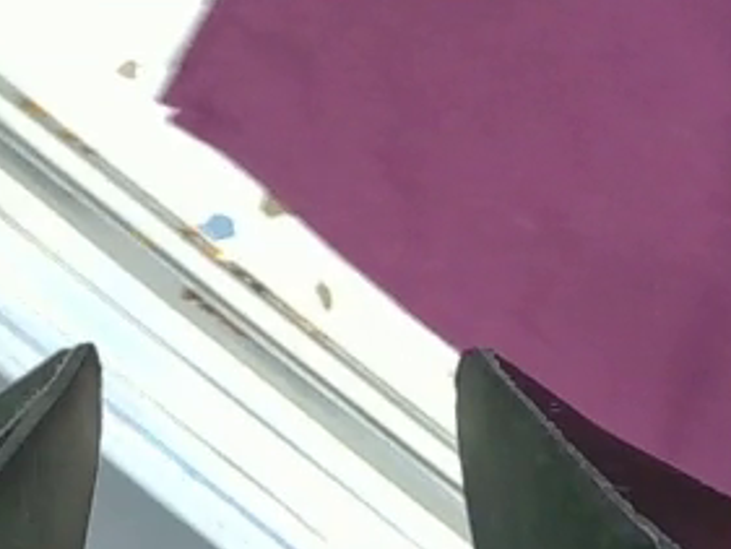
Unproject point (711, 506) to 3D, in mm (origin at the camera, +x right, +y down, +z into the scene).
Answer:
(30, 20, 91)

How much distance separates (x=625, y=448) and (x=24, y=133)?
30.3 cm

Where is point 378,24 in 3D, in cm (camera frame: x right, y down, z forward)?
(0.3, -7.0, 28.8)

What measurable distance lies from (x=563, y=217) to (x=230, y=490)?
18.9 centimetres

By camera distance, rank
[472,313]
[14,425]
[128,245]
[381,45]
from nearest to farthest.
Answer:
[14,425] < [381,45] < [472,313] < [128,245]

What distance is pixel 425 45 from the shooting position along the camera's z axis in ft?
0.94

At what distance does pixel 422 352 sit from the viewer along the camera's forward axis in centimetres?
34.5

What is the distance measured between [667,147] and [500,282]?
0.07 metres

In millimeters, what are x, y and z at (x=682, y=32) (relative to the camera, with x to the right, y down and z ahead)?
(79, -61, 261)

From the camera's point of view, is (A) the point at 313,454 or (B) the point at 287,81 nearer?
(B) the point at 287,81

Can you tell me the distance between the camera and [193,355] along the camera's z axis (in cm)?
38.3

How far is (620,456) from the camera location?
0.10 m

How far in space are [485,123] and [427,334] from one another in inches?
3.15

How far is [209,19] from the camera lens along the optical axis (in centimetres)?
30.4

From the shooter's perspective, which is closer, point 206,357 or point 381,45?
point 381,45

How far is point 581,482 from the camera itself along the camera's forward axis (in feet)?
0.31

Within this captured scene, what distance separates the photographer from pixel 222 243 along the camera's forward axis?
0.35 m

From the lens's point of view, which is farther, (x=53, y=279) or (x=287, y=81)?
(x=53, y=279)

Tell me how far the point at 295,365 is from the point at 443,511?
0.08m

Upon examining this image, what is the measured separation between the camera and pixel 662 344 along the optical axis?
1.010 feet

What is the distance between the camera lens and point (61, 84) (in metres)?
0.34

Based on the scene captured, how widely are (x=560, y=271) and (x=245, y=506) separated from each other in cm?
17.6

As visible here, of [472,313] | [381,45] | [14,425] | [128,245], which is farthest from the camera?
[128,245]
